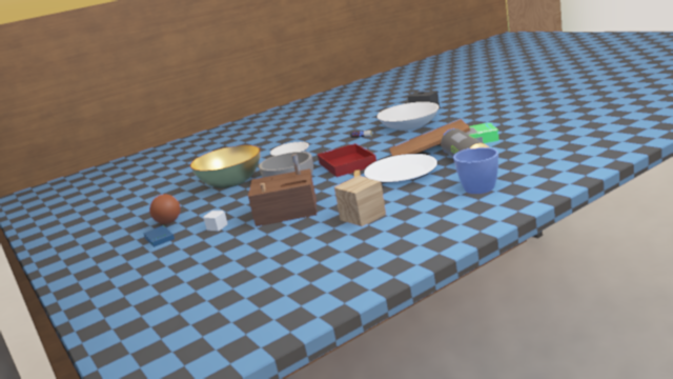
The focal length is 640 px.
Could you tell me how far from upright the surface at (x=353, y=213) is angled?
1°
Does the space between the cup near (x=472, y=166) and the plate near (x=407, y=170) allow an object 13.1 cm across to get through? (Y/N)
N
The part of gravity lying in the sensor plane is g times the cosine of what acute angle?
20°
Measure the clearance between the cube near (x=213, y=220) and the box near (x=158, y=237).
5.8 cm
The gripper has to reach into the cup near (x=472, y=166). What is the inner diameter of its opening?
6.9 cm
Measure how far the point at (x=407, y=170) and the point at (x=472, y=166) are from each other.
21.1 cm
